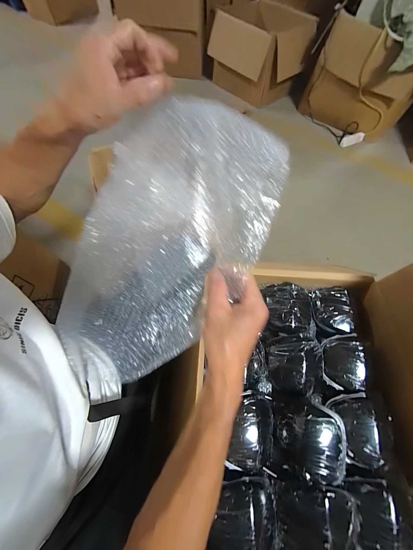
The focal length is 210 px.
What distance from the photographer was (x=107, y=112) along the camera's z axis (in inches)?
9.44

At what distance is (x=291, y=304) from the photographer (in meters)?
0.50

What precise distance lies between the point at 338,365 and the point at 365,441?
131 millimetres

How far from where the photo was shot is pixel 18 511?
0.688ft

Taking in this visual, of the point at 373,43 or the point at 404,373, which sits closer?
the point at 404,373

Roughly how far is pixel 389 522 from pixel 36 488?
0.52 meters

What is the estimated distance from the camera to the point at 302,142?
1633mm

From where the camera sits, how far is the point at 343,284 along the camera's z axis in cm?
54.2

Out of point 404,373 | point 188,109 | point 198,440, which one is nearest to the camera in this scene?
point 198,440

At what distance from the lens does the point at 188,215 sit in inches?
11.94

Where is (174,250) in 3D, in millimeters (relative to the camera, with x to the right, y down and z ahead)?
(-47, -35, 310)

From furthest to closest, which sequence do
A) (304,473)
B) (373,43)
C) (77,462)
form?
1. (373,43)
2. (304,473)
3. (77,462)

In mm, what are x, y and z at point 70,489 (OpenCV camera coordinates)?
(-185, 292, 287)

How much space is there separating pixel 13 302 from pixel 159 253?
0.674 ft

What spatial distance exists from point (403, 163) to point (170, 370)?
1.87 m

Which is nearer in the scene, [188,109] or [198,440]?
[198,440]

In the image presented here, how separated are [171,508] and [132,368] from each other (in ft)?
0.50

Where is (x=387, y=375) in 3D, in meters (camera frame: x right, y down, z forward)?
(0.390, 0.217, 0.454)

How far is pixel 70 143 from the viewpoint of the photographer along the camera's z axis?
0.28m

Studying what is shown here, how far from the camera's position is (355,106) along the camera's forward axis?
1.33 metres

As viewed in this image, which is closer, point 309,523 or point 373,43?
point 309,523

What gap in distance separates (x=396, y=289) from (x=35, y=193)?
2.381 ft

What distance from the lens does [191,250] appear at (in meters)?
0.31
